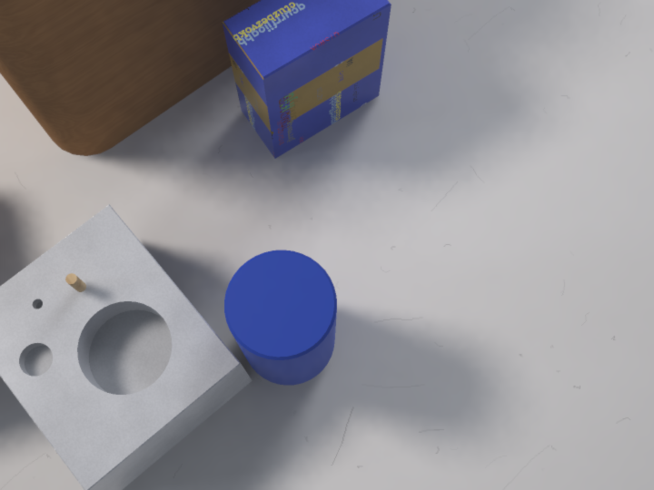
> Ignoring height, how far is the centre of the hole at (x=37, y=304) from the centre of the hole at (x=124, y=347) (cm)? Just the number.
4
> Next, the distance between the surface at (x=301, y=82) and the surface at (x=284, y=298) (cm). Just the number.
11
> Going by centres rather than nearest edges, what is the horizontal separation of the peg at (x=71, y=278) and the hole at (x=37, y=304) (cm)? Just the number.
2
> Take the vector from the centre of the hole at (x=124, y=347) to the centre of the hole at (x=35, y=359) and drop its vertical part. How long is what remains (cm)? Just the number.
4
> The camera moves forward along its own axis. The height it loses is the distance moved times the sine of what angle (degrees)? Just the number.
73
